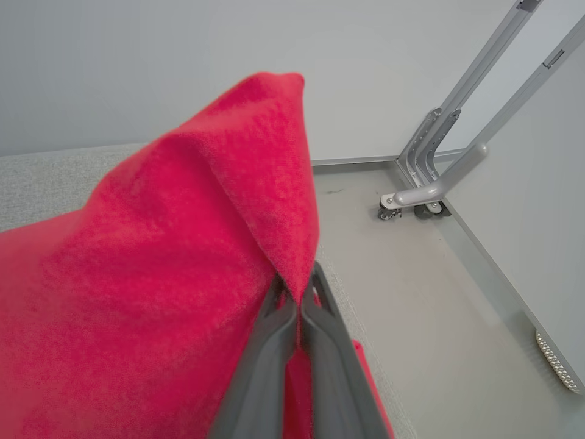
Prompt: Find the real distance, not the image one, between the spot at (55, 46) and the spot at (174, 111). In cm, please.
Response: 18.0 centimeters

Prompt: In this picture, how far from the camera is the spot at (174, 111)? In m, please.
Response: 0.523 meters

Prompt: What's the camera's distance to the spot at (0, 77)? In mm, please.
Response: 390 millimeters

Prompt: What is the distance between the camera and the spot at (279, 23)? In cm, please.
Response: 44.7 centimeters

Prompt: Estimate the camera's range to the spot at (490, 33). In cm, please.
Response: 56.0 centimeters

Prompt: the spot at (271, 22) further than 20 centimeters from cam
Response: Yes

